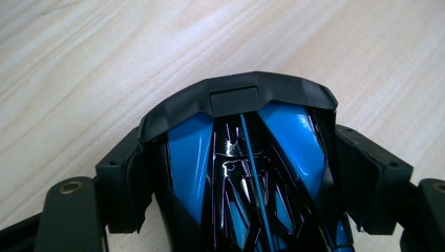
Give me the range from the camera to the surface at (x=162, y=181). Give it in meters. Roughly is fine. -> 0.08 meters
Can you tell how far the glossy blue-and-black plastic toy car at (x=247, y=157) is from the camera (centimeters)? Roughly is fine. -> 7 centimeters
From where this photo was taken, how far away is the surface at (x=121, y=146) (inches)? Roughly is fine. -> 3 inches
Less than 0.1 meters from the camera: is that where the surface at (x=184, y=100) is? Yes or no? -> yes
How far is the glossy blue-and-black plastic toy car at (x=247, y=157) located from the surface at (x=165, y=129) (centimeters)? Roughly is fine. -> 3 centimeters
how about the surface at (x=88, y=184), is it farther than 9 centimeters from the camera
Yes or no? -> no
